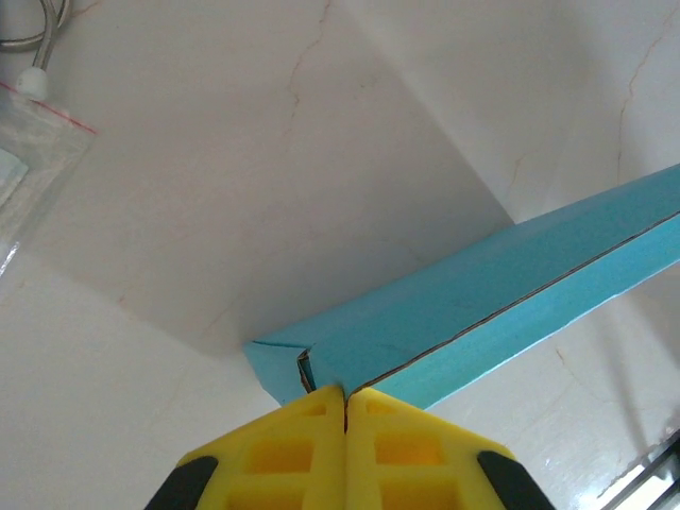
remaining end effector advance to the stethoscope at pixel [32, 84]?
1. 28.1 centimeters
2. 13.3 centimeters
2.
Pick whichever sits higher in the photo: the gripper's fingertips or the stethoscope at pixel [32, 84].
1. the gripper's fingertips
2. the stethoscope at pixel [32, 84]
2.
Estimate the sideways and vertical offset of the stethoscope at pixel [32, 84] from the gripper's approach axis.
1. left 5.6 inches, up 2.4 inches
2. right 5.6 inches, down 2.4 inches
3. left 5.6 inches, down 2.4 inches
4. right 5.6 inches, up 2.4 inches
1.
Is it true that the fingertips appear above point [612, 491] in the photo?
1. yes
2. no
1.
